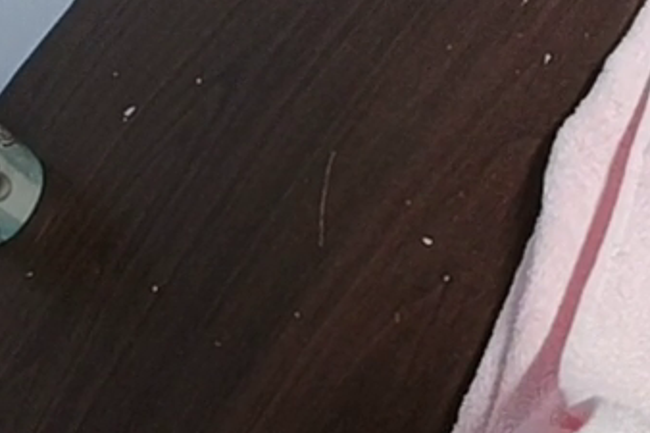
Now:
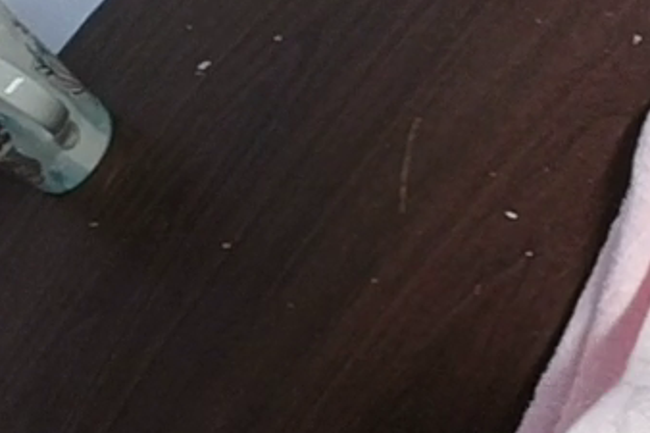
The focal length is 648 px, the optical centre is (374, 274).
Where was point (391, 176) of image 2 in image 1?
[309, 210]
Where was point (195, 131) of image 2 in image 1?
[122, 177]
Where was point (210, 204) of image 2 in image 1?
[138, 249]
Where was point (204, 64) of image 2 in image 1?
[130, 110]
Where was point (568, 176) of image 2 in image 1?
[482, 198]
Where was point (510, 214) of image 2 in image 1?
[426, 240]
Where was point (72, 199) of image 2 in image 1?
[7, 250]
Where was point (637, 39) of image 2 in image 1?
[547, 58]
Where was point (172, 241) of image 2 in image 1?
[103, 287]
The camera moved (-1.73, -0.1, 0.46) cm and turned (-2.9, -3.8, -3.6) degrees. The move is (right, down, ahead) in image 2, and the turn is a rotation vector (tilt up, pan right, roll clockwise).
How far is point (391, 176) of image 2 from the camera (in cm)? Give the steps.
In image 1: (309, 210)
Lens distortion: small
Without the rotation = (309, 210) rotated by (2.9, 3.8, 3.6) degrees = (357, 174)
Disparity in x = 357 − 391 = -34 px
Pixels from centre = 357 − 374 = -17 px
Depth = (focal length × move right − pixels from centre × move ahead) / disparity = (648 × (-1.73) − (-17) × 0.46) / (-34) = (-1121.04 − (-7.82)) / (-34) = -1113.22 / (-34) = 32.7 cm
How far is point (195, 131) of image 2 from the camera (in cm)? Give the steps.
In image 1: (122, 177)
Lens distortion: too large to triangulate
Depth ≈ 38.6 cm
